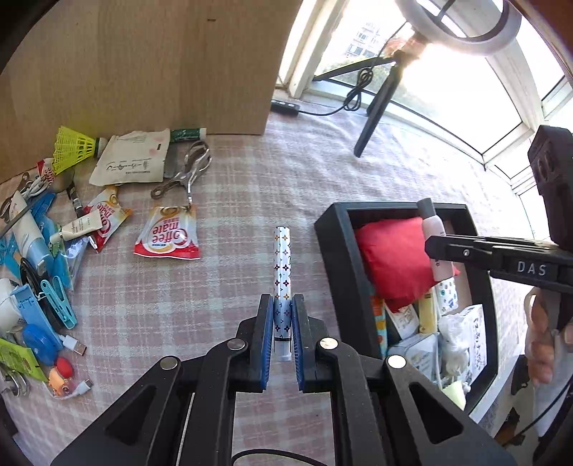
the slim white patterned tube seen at (282,265) depth value:
13 cm
the surface at (388,231) depth value:
22 cm
the black box seen at (340,258) depth value:
20 cm
the bottle seen at (433,229) depth value:
16 cm
the surface at (207,241) depth value:
20 cm
the surface at (251,165) depth value:
25 cm
farther object (the surface at (409,260) | the surface at (401,172)):
the surface at (401,172)
